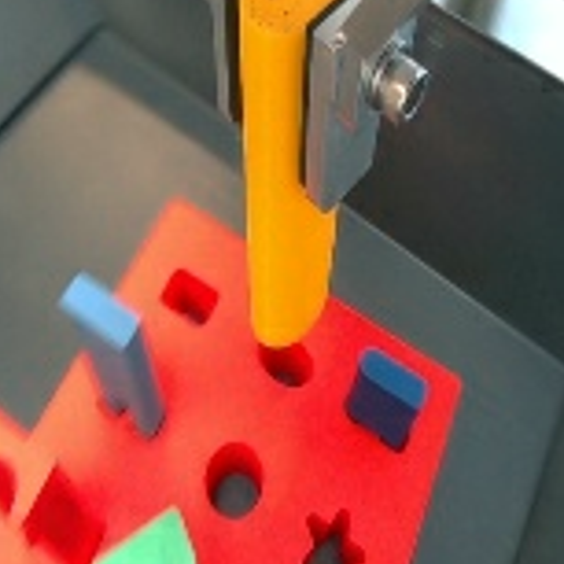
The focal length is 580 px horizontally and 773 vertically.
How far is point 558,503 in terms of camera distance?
1.302 ft

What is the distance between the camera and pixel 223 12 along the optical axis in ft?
0.427

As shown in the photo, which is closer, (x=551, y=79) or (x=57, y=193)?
(x=551, y=79)

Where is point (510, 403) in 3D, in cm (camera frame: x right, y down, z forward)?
(17.1, 6.8, 43.9)

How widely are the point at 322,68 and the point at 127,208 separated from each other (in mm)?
396

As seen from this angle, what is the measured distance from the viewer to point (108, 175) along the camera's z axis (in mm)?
497

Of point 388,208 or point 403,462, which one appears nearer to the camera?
point 403,462

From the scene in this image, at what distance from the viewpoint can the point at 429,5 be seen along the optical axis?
15.43 inches

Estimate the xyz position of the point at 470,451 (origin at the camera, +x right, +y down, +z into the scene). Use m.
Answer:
(0.136, 0.092, 0.423)

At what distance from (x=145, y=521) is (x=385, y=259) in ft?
0.810

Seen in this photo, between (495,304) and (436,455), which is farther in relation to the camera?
(495,304)

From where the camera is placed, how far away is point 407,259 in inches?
19.00

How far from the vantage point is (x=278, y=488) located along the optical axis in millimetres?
357

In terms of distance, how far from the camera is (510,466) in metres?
0.421

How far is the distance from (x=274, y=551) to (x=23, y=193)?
31.3 cm

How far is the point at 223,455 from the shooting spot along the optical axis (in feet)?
1.225

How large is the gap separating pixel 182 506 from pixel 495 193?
0.894 feet

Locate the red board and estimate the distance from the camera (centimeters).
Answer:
(68,422), 36.4 centimeters
